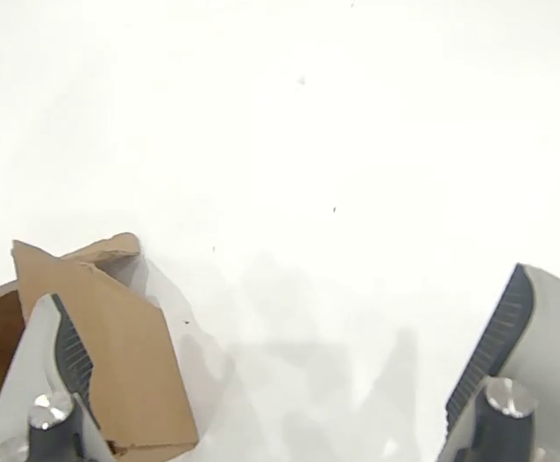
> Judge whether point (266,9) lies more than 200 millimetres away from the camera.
yes
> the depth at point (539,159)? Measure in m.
about 0.265 metres
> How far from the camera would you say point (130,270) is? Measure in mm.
about 257 millimetres
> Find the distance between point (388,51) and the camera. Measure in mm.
about 314 millimetres
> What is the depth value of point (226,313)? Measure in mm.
about 240 millimetres
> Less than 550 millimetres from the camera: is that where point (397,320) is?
yes
